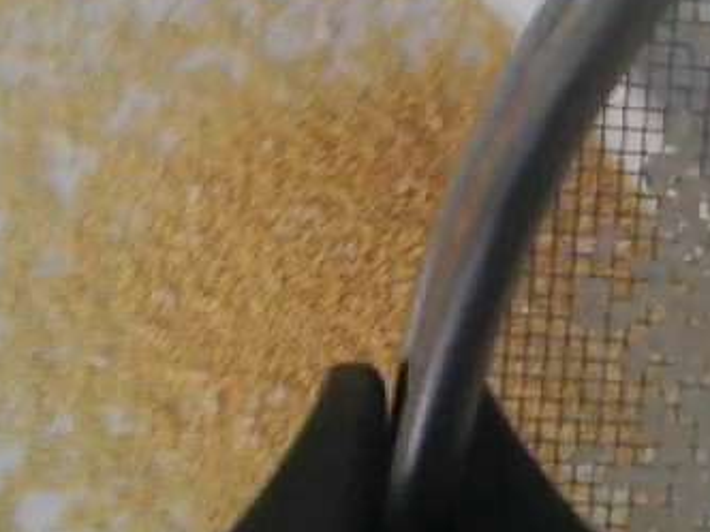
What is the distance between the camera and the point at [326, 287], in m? about 0.243m
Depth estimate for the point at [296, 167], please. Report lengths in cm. about 24.0cm
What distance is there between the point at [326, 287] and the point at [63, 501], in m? about 0.073m
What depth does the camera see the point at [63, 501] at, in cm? about 24.1cm
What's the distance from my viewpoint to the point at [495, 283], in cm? about 9.0cm
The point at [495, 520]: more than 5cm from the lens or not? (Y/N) Y
